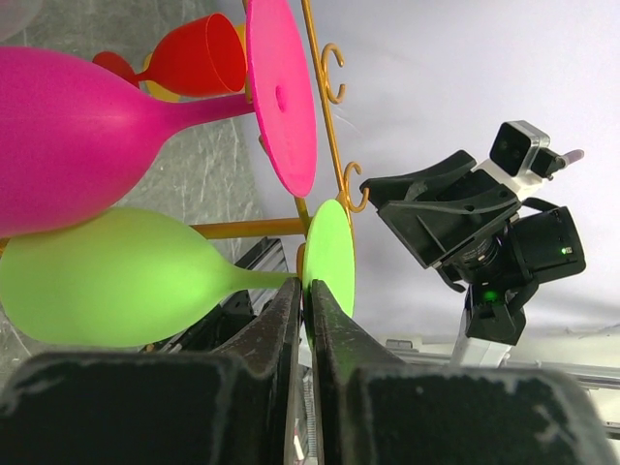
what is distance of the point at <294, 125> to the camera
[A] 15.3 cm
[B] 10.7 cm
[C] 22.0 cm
A
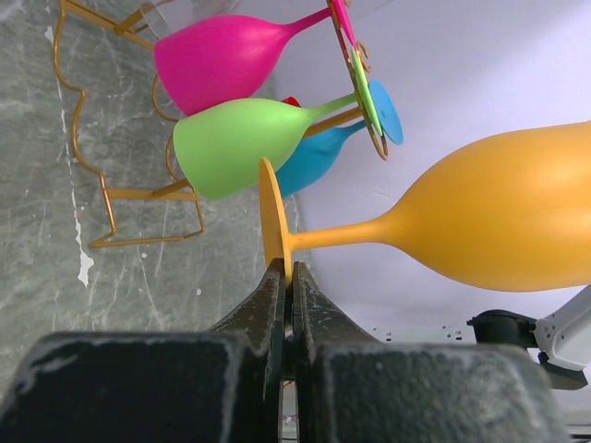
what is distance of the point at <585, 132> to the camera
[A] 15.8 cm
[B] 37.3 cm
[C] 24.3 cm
A
